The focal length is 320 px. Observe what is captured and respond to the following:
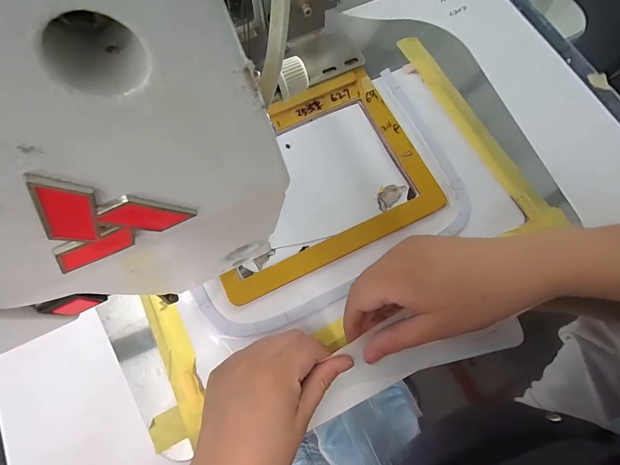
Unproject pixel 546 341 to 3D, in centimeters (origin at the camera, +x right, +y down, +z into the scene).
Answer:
(31.5, 14.5, 42.1)

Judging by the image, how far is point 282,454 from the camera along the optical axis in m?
0.196

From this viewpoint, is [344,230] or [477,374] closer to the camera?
[344,230]

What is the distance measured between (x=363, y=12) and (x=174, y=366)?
41.2 centimetres

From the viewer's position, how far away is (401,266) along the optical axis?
215 millimetres

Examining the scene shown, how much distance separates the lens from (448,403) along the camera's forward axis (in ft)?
1.674

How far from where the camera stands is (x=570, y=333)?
0.337m

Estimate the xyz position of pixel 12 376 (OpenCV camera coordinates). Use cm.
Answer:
(-24.5, 11.8, 26.7)

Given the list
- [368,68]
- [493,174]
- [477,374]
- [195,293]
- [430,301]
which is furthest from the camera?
[477,374]

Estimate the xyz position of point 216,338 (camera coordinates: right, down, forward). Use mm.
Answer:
(-77, 88, 266)

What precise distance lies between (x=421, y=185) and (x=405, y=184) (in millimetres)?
16

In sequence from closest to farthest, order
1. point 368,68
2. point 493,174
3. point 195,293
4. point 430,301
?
1. point 430,301
2. point 195,293
3. point 493,174
4. point 368,68

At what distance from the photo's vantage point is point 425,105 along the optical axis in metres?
0.329

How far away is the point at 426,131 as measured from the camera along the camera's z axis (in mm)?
321

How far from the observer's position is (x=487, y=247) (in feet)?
0.704

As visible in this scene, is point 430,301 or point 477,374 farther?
point 477,374

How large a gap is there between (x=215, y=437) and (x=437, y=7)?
472 millimetres

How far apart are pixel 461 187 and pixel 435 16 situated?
217mm

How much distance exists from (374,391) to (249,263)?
0.148 meters

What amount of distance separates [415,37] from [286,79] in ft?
0.866

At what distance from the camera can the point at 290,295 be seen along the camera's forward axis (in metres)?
0.274

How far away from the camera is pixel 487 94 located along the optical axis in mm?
337

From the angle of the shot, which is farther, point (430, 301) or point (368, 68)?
point (368, 68)
